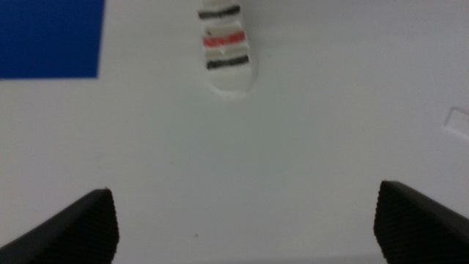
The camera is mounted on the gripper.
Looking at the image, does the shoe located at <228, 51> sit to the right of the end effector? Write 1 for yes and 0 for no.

0

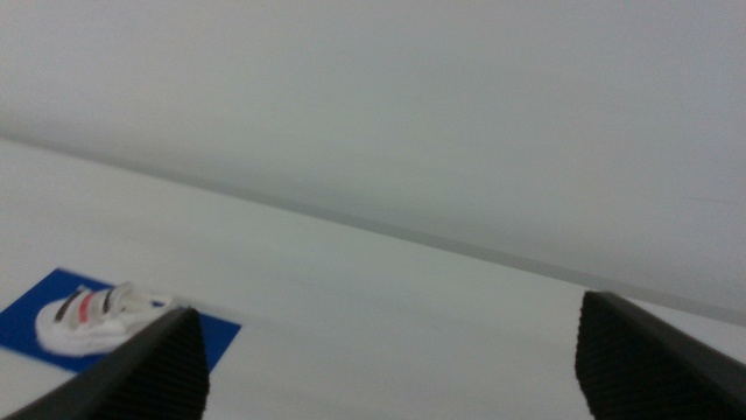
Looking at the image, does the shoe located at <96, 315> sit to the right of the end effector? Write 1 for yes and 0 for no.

0

